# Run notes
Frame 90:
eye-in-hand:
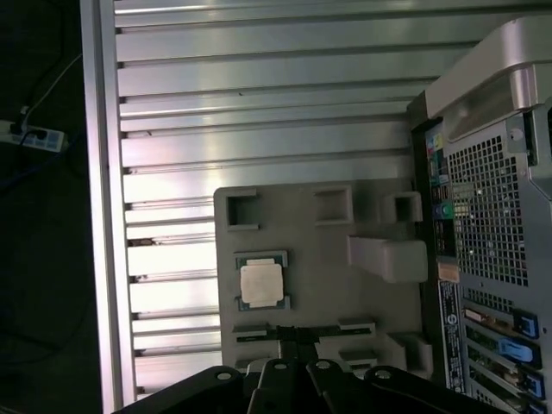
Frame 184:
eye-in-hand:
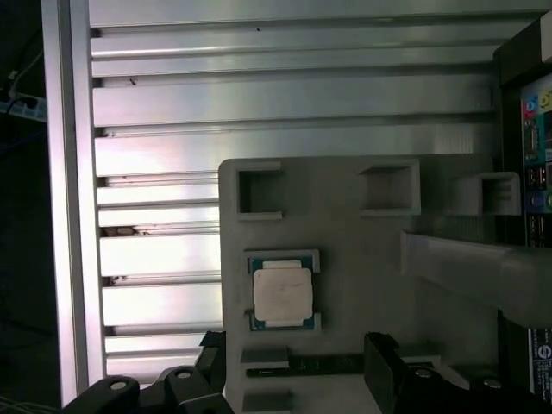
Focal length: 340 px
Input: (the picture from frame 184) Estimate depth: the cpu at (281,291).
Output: 25.0 cm
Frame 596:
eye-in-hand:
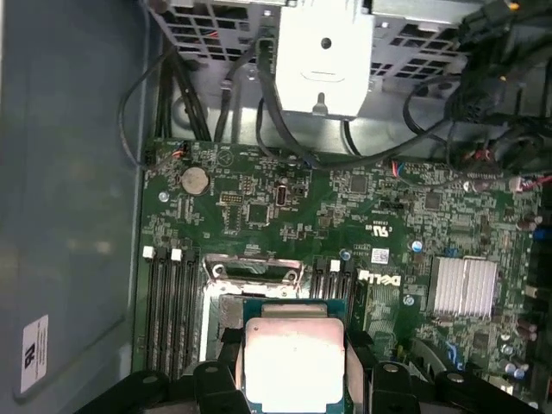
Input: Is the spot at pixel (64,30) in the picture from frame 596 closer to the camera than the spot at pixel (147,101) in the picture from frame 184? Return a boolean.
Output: true
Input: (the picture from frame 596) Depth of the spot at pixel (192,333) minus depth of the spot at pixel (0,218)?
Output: 13.8 cm
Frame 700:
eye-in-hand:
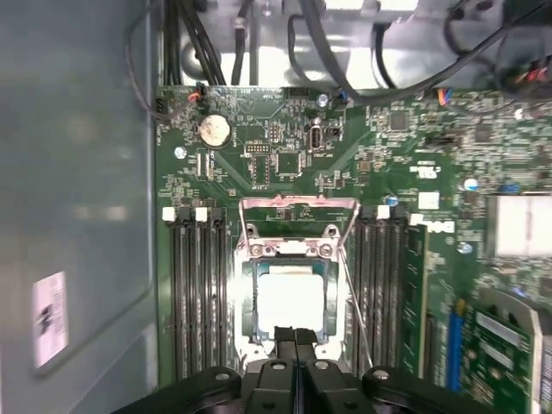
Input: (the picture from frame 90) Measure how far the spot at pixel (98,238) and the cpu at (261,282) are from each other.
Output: 18.3 cm
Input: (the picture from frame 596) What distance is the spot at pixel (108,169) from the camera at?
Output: 20.6 cm
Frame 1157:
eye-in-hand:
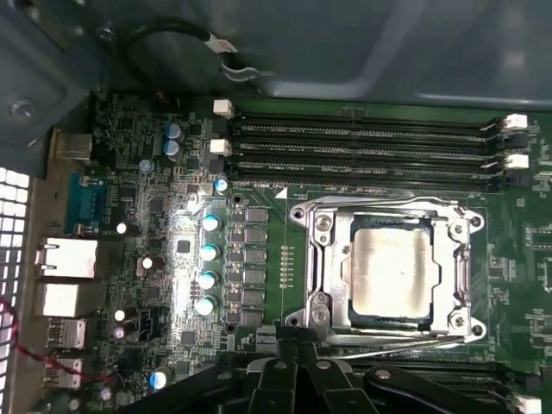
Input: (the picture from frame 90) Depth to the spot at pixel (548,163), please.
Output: 22.5 cm
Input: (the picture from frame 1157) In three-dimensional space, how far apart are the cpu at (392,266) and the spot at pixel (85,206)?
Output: 15.9 cm
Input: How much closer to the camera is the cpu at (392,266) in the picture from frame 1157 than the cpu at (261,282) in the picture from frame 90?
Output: 17.8 cm
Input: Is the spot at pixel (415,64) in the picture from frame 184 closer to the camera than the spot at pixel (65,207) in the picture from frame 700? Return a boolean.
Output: false
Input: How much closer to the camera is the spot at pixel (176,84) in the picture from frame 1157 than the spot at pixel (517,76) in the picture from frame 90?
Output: 4.2 cm
